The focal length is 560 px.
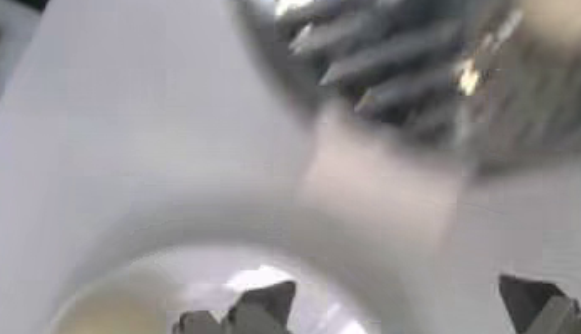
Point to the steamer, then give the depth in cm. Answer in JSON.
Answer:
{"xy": [348, 5], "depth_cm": 34.2}

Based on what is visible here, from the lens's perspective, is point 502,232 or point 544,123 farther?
point 502,232

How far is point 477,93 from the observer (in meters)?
0.33

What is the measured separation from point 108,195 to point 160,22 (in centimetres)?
15.2

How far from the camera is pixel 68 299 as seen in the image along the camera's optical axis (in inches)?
18.99

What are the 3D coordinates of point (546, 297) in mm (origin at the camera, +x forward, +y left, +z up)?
(187, -92, -47)

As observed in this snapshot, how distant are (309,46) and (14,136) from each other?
0.28 m

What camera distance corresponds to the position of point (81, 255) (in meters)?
0.48

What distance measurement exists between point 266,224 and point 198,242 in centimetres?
5.7

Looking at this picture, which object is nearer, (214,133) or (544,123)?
(544,123)

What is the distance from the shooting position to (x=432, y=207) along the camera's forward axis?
47.6cm

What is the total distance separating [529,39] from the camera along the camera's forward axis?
0.32 m

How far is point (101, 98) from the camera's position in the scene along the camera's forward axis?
1.617 feet

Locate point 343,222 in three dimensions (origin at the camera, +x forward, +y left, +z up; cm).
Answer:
(47.8, -4.7, -4.8)

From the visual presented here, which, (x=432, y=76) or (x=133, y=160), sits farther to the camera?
(x=133, y=160)

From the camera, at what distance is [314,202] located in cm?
48.0

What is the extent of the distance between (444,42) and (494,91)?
4.4cm

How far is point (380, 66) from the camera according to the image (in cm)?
33.9
